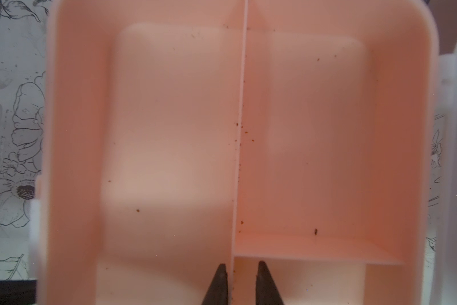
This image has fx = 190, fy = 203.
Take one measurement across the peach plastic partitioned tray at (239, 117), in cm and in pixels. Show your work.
True size ≈ 16.5 cm
Opposite edges: (43, 168), (427, 168)
Size in pixels = 427 - 43 = 384 px
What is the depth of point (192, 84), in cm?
10.2
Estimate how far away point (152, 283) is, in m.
0.110
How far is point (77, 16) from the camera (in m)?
0.082
